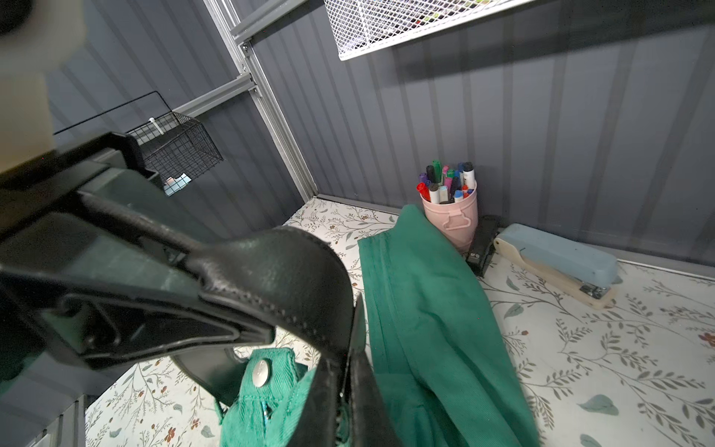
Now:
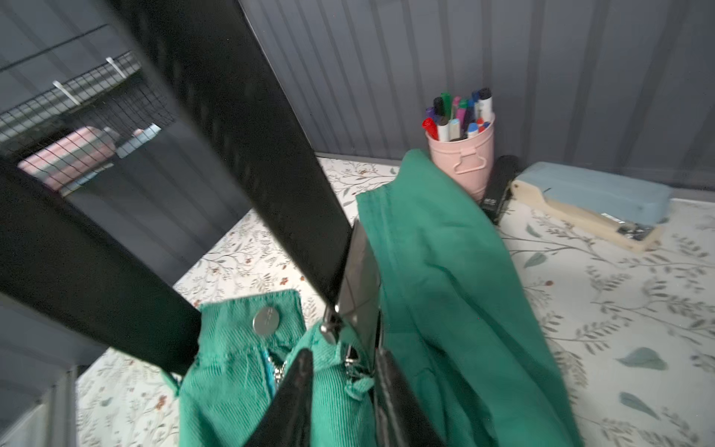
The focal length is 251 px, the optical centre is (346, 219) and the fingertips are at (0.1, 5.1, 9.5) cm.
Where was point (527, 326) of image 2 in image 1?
[502, 372]
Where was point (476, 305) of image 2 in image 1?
[460, 350]
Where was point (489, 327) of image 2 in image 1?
[470, 371]
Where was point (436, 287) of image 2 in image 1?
[427, 332]
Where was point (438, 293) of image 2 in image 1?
[429, 337]
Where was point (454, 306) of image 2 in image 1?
[441, 350]
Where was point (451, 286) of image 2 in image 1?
[440, 331]
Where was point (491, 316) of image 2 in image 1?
[472, 360]
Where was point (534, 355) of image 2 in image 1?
[507, 398]
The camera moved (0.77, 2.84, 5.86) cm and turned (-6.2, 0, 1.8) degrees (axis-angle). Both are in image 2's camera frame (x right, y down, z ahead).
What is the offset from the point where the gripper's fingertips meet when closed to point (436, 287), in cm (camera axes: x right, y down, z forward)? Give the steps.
Match in image 1: (427, 332)
Lens distortion: small, but non-square pixels can throw off triangulation
Depth ≈ 31.8 cm
Right of the camera ≈ 11.4 cm
Down from the camera ≈ 8.1 cm
Offset = (right, down, depth) − fingertips = (11.4, 8.1, 31.8) − (0.1, 5.1, 9.5) = (11.3, 3.0, 22.3) cm
Is that point where the fingertips would close? no
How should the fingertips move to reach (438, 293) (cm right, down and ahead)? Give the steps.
Match in image 1: (429, 337)
Lens distortion: small, but non-square pixels can throw off triangulation
Depth ≈ 31.1 cm
Right of the camera ≈ 11.4 cm
Down from the camera ≈ 8.6 cm
Offset = (right, down, depth) − fingertips = (11.4, 8.6, 31.1) − (0.1, 5.1, 9.5) = (11.3, 3.5, 21.6) cm
Is that point where the fingertips would close? no
